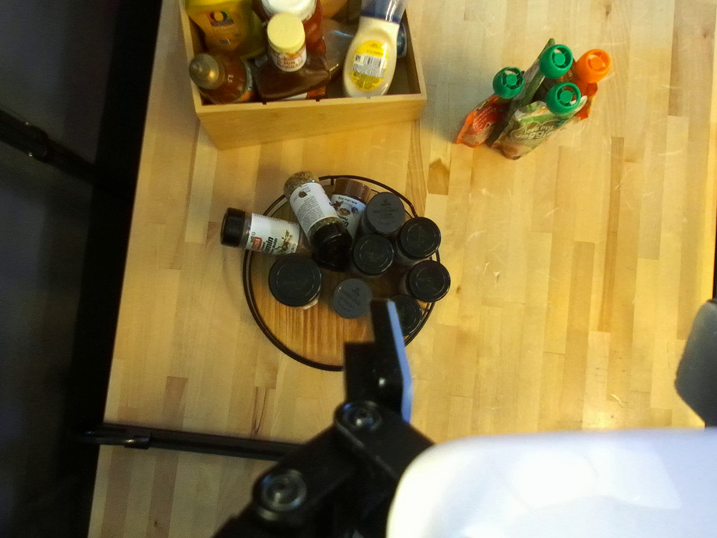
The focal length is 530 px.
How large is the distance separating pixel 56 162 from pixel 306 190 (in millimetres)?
412

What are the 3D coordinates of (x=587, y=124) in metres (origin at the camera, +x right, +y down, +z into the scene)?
(0.303, -0.192, 0.721)

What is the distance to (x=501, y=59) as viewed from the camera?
0.723 metres

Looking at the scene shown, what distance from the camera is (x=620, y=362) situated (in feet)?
2.270

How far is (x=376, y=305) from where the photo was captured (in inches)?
5.43

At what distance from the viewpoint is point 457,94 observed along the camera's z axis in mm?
715

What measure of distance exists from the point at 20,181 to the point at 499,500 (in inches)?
30.60

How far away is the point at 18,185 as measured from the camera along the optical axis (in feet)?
2.196

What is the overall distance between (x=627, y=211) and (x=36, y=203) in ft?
2.638

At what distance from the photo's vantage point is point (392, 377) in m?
0.111

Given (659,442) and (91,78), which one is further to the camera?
(91,78)

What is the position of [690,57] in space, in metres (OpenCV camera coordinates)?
(0.443, -0.284, 0.738)

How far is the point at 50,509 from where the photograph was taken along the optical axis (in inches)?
30.45

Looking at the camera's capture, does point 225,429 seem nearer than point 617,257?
Yes

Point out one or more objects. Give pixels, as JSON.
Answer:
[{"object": "round wire rack", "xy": [270, 333]}]

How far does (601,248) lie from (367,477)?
686 millimetres

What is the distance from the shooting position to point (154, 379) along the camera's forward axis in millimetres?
656

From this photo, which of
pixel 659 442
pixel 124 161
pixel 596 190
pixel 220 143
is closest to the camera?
pixel 659 442
